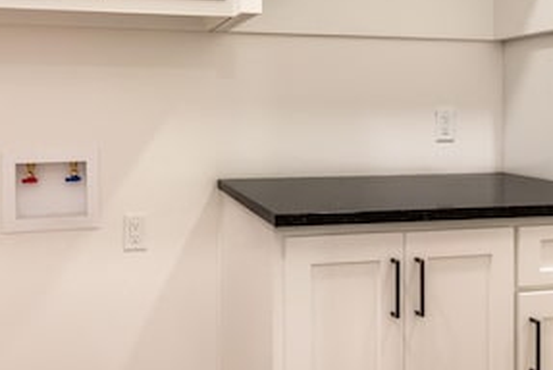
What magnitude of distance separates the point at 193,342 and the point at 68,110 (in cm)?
90

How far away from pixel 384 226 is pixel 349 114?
0.72 meters

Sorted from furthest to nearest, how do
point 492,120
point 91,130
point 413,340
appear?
1. point 492,120
2. point 91,130
3. point 413,340

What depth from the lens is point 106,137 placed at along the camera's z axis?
1841mm

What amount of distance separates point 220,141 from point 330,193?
0.46 meters

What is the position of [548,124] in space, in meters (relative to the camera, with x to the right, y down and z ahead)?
(0.91, -0.22, 2.05)

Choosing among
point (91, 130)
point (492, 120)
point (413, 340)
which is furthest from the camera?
point (492, 120)

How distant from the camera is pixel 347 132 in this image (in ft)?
6.83

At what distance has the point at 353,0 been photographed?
2.01 m

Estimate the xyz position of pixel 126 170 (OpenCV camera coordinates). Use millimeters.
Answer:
(-509, -51, 1875)

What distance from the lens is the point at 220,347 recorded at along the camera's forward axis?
2.03 m

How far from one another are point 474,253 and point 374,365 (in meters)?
0.38

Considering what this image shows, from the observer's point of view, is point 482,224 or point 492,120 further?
point 492,120

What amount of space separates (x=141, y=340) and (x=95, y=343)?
6.0 inches

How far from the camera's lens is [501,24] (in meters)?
2.13

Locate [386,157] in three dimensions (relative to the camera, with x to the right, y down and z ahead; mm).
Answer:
(390, -111, 2137)

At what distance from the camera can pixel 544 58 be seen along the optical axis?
204cm

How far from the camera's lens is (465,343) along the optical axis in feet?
5.21

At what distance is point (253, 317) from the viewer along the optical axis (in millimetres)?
1594

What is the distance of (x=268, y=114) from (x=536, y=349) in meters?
1.03

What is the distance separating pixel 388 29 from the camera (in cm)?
206

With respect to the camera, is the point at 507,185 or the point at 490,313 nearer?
the point at 490,313
